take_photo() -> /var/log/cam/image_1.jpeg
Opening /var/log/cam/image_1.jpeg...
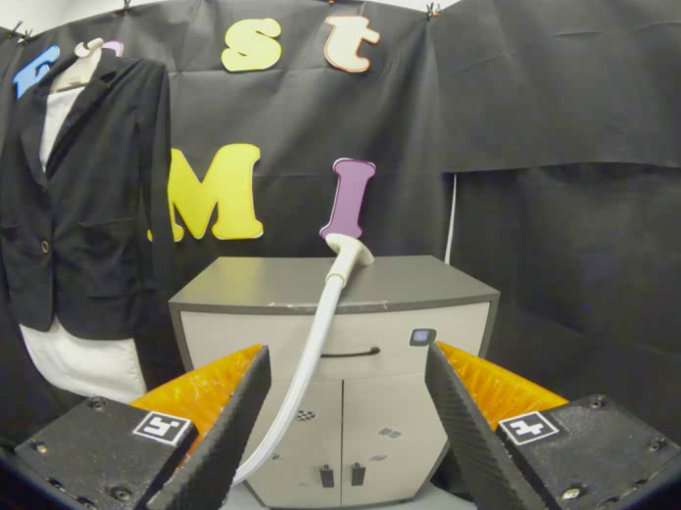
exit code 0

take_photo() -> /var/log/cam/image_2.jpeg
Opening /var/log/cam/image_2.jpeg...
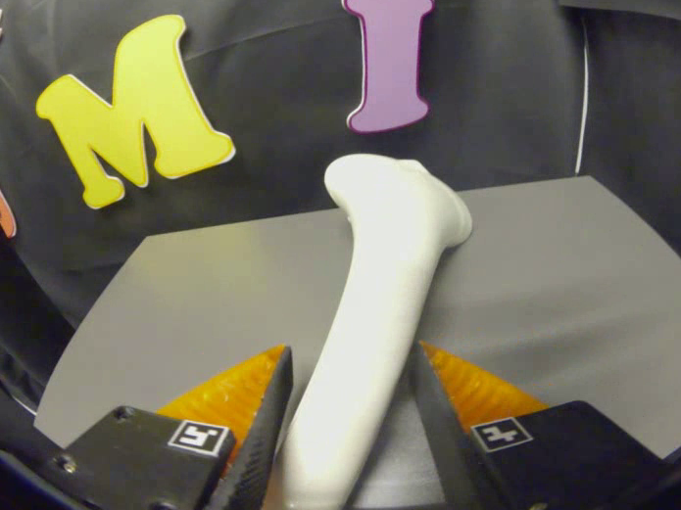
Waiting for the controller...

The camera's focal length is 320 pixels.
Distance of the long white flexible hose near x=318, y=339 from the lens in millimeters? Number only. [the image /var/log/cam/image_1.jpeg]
380

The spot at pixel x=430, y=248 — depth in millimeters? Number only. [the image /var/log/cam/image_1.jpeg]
1015

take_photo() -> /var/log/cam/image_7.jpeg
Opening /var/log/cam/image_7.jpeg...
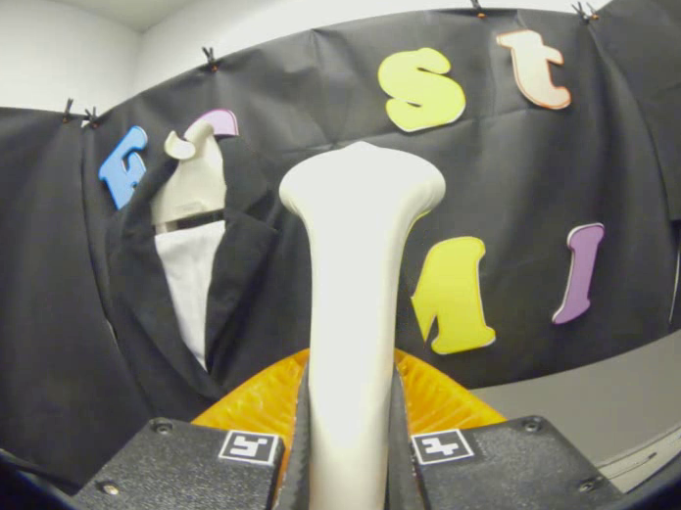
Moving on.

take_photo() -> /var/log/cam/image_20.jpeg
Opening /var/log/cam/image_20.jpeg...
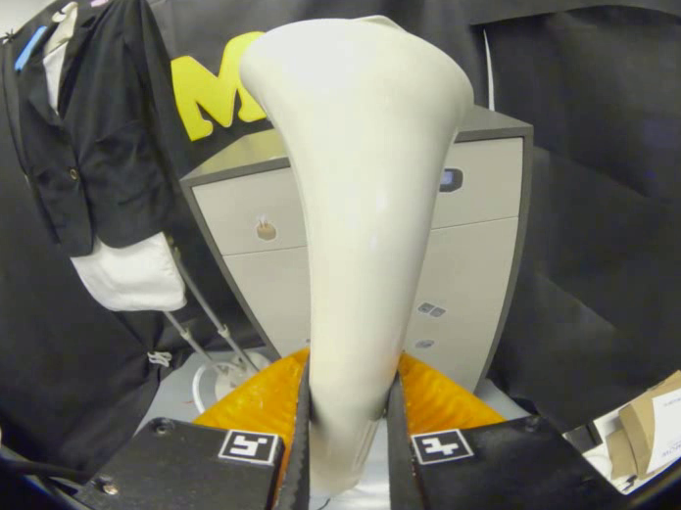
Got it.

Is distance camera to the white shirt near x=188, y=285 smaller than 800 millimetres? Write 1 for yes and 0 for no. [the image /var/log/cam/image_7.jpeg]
1

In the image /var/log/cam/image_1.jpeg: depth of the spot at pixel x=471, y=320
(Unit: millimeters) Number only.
488

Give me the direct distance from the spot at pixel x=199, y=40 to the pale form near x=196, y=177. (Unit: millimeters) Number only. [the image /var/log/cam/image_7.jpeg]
1639

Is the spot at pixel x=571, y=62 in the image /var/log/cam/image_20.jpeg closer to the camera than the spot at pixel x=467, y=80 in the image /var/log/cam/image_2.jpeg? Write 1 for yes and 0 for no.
1

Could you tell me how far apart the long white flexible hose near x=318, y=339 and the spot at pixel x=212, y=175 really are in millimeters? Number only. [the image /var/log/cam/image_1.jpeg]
694

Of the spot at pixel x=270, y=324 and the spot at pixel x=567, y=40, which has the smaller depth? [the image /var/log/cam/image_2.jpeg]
spot at pixel x=270, y=324

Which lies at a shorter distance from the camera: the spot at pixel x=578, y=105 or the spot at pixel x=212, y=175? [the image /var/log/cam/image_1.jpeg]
spot at pixel x=578, y=105

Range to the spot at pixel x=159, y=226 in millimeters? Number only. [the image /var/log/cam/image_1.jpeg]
509

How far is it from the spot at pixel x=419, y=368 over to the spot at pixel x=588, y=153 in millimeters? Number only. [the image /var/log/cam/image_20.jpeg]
265

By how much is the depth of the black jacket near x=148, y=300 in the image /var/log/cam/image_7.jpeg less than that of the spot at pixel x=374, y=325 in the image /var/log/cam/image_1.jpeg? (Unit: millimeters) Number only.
133

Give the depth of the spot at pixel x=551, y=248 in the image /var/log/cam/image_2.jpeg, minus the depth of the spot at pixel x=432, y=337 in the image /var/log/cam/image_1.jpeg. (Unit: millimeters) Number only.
-323

